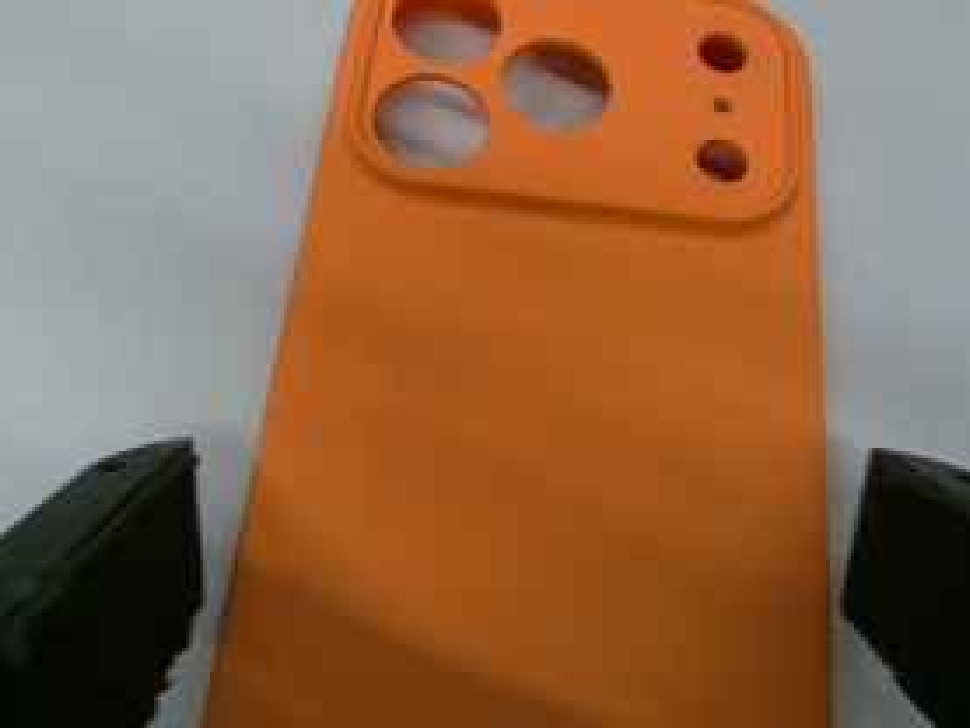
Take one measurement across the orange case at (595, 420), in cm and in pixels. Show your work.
Actual size ≈ 6.5 cm
Edge pixels: (267, 420), (821, 420)
Apparent size = 821 − 267 = 554 px
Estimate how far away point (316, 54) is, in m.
0.131
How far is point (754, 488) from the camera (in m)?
0.087
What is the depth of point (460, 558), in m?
0.082
